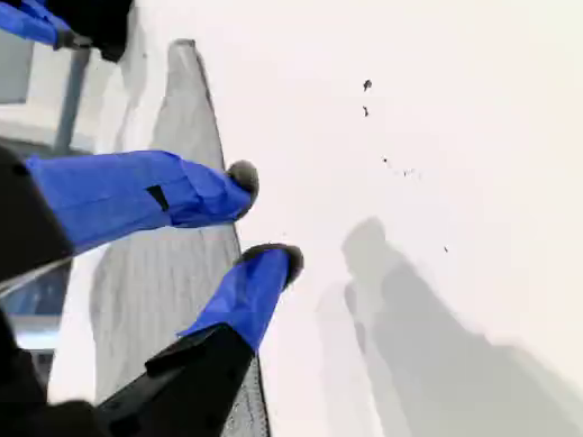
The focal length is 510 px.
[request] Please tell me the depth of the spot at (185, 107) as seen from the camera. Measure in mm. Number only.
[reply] 319
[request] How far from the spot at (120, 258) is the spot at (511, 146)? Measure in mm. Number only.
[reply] 370
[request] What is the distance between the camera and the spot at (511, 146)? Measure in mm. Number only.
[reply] 111
